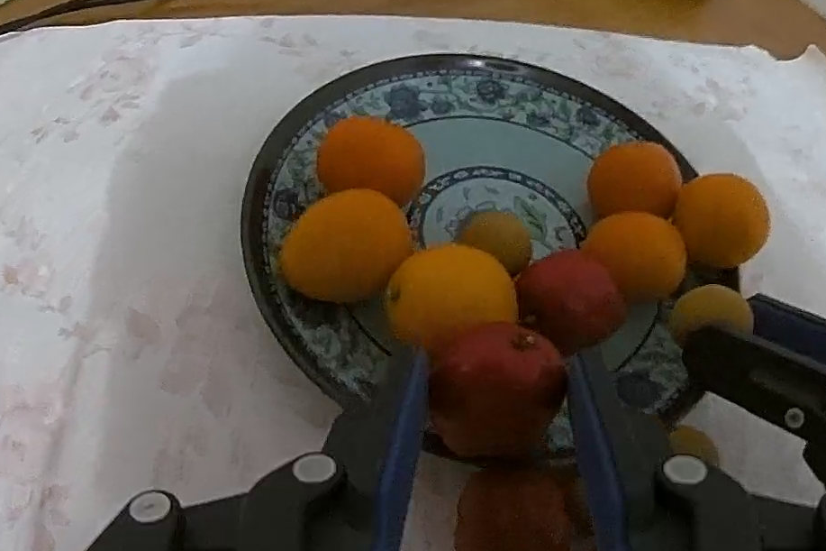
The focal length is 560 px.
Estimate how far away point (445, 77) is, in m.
0.24
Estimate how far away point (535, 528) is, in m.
0.12
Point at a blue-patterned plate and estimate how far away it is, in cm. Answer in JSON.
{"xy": [488, 97], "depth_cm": 24.1}
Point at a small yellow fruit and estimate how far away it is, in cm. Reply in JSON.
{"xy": [500, 237], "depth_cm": 17.2}
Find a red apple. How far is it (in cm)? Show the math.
Location: (568, 300)
Endpoints: (534, 263), (608, 338)
Apparent span = √((608 − 534)² + (338 − 263)²) = 105 px
Actual span ≈ 3.2 cm
Distance = focal length × actual span ÷ apparent span = 560 × 3.2 ÷ 105 = 17.1 cm
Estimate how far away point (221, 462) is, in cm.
13.0
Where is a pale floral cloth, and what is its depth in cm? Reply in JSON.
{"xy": [64, 283], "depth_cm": 14.7}
